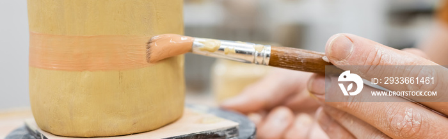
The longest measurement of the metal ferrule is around 4.6 cm.
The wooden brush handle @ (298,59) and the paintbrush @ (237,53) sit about 3.6 cm from each other.
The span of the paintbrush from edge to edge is 1.1 cm.
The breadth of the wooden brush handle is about 1.3 cm.
